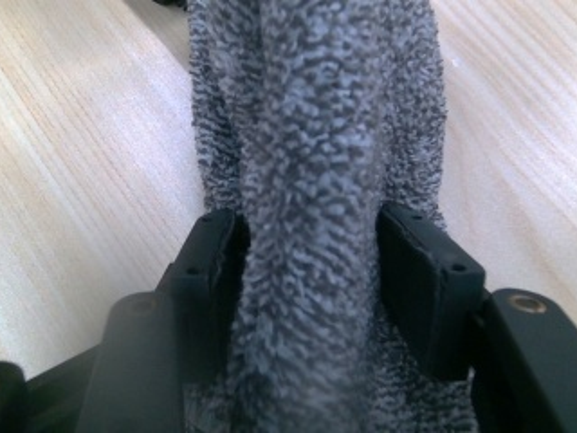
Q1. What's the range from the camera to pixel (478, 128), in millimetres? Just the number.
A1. 138

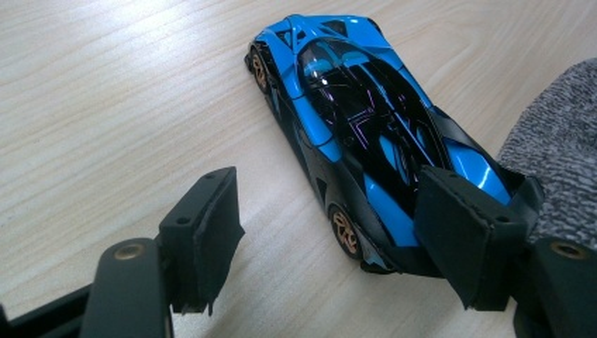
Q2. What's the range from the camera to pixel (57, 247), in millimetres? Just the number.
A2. 113

